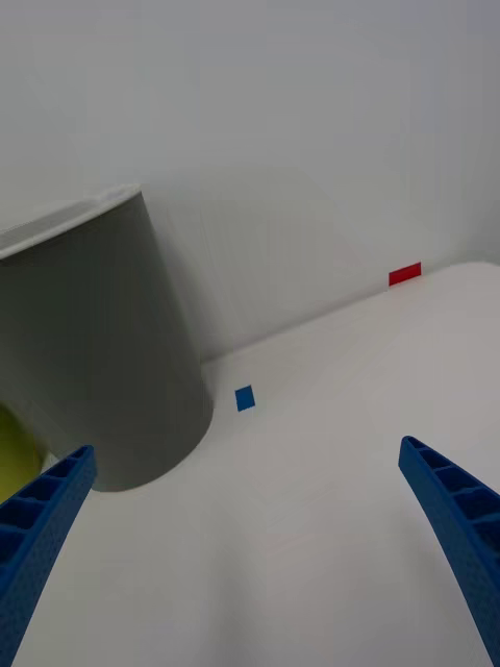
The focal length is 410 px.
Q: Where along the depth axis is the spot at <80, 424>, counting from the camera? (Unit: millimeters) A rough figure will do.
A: 328 millimeters
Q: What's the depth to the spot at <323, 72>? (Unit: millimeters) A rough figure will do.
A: 400 millimeters
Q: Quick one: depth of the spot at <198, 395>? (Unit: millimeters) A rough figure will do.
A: 399 millimeters
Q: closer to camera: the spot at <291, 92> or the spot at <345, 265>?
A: The spot at <291, 92>
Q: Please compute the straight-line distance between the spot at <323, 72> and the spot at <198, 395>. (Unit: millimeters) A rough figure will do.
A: 342 millimeters
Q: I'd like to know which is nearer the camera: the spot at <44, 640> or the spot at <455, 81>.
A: The spot at <44, 640>
